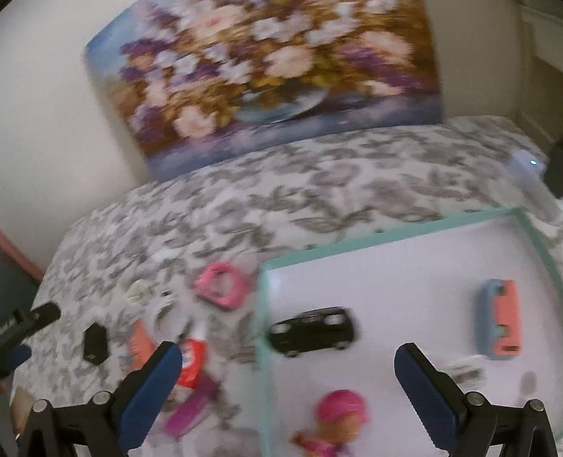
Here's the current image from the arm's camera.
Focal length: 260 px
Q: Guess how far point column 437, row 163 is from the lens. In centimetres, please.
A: 30.6 centimetres
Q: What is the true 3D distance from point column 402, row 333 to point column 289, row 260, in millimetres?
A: 125 millimetres
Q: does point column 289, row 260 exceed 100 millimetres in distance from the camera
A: yes
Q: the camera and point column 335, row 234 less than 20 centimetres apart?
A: no
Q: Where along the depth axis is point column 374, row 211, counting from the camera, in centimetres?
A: 28.4 centimetres
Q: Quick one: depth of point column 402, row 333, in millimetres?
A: 185 millimetres
